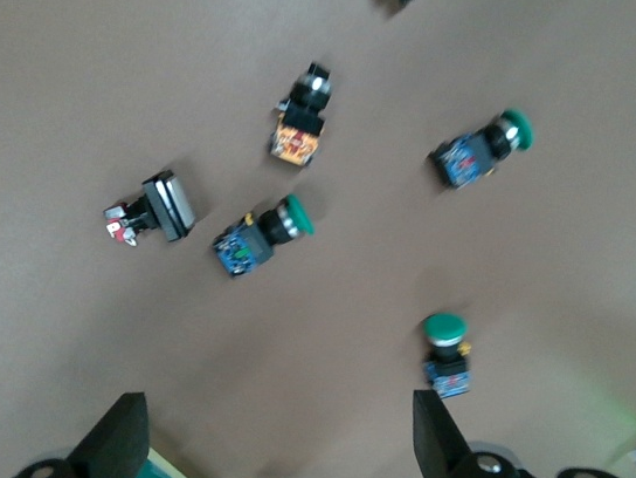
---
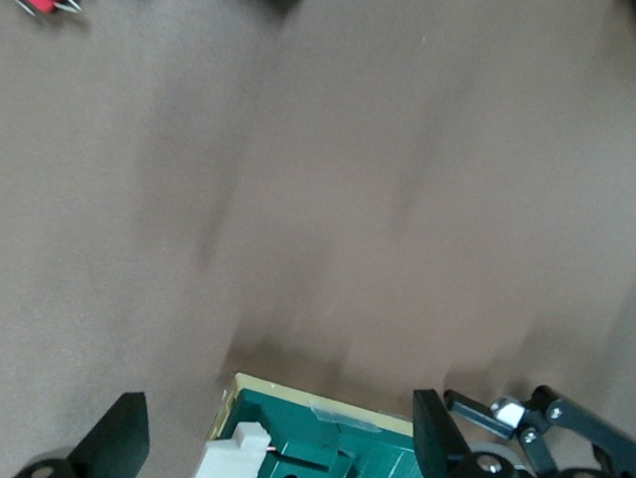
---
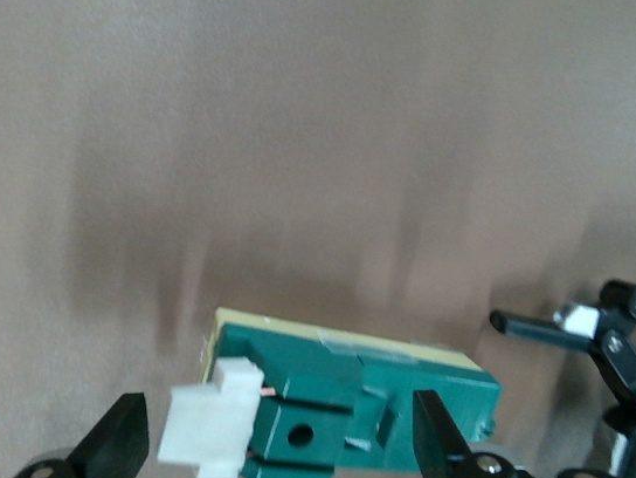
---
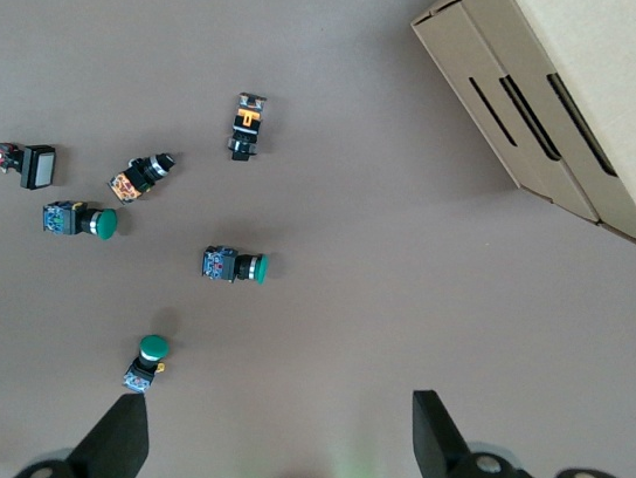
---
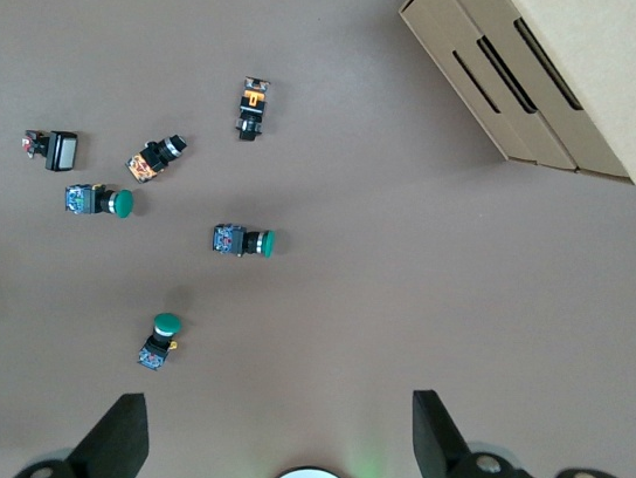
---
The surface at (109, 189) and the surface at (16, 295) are 0.218 metres apart.
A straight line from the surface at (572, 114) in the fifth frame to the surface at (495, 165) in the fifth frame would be 0.238 metres long.
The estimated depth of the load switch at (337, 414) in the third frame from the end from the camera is 0.150 metres.
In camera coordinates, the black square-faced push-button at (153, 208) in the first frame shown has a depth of 0.338 metres.
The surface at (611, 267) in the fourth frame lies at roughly 0.612 metres from the camera.
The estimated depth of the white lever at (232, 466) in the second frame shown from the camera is 0.190 metres.
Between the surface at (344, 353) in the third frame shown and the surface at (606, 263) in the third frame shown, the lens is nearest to the surface at (344, 353) in the third frame shown.
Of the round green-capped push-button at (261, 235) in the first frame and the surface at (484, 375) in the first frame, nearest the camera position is the round green-capped push-button at (261, 235) in the first frame.
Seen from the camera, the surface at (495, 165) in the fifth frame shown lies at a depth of 0.614 metres.
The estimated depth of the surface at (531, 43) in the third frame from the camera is 0.195 metres.
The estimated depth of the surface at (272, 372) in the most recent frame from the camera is 0.684 metres.
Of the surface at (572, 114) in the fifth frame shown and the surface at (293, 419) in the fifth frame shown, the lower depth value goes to the surface at (572, 114) in the fifth frame shown.
